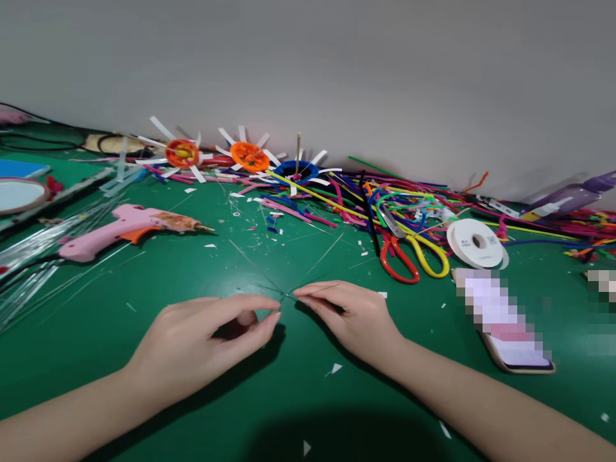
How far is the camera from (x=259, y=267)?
0.914ft

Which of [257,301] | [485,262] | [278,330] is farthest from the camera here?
[485,262]

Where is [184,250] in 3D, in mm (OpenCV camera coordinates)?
(-166, 34, 285)

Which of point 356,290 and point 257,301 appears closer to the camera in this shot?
point 257,301

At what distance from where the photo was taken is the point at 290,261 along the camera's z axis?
288mm

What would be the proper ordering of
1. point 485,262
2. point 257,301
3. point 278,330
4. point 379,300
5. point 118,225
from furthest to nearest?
point 485,262 → point 118,225 → point 278,330 → point 379,300 → point 257,301

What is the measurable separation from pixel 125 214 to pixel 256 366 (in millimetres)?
292

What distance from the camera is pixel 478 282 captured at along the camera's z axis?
0.307m

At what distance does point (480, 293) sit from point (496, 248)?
0.121m

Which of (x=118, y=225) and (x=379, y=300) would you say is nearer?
(x=379, y=300)

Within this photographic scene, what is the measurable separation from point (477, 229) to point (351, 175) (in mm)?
289

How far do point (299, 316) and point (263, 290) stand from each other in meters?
0.059

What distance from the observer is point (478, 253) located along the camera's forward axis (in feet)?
1.080

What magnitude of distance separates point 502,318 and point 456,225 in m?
0.219

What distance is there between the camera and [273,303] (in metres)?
0.175

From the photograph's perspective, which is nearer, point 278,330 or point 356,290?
point 356,290

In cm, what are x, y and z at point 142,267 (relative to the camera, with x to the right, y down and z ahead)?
(-20.2, 5.9, 26.2)

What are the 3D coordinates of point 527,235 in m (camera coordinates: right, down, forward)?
(0.514, 0.013, 0.427)

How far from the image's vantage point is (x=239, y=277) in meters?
0.265

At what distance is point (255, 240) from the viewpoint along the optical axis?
30.8 centimetres

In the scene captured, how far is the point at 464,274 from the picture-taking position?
1.004 ft

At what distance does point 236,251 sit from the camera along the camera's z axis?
29.1 cm

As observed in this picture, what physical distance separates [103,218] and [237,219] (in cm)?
17.6
